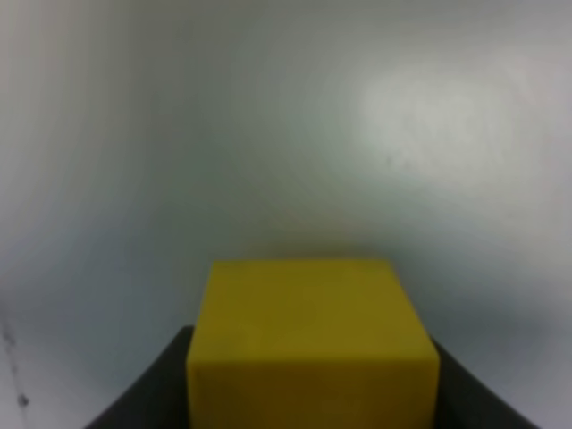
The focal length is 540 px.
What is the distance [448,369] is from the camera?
10.0 centimetres

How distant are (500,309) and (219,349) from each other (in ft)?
0.256

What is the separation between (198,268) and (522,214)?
8.2 centimetres

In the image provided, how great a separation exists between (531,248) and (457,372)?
49mm

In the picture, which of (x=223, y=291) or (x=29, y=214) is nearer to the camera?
(x=223, y=291)

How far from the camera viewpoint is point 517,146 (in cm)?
12.8

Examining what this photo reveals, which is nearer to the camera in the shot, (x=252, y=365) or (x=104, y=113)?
(x=252, y=365)

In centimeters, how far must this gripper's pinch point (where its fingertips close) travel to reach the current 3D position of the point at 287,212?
3.4

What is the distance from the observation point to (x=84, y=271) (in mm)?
144

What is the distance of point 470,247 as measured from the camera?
0.135 metres

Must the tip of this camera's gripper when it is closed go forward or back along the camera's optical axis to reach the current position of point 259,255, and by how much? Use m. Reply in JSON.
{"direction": "forward", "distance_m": 0.018}

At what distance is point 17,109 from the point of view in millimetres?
134

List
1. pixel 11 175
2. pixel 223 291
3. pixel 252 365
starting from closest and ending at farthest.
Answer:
pixel 252 365
pixel 223 291
pixel 11 175

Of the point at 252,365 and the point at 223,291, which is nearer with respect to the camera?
the point at 252,365

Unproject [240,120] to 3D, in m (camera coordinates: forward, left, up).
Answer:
(0.130, 0.012, 0.024)

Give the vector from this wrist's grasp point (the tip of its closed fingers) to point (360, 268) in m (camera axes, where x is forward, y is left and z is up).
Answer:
(0.006, -0.013, 0.018)

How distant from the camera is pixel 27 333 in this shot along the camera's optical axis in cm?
15.0

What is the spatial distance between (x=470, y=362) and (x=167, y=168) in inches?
3.70

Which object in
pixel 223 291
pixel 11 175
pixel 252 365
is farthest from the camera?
pixel 11 175

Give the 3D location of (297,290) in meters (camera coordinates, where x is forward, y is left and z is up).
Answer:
(0.118, -0.001, -0.016)

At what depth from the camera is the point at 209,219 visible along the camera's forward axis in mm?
137

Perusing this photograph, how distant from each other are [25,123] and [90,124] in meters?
0.016

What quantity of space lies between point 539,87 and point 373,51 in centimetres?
3.9

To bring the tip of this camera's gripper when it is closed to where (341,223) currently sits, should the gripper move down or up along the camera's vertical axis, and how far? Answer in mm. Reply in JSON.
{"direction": "up", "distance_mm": 29}

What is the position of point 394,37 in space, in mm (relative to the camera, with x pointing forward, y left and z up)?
(124, -24, 41)

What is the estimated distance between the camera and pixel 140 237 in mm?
140

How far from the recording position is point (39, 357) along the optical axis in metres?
0.152
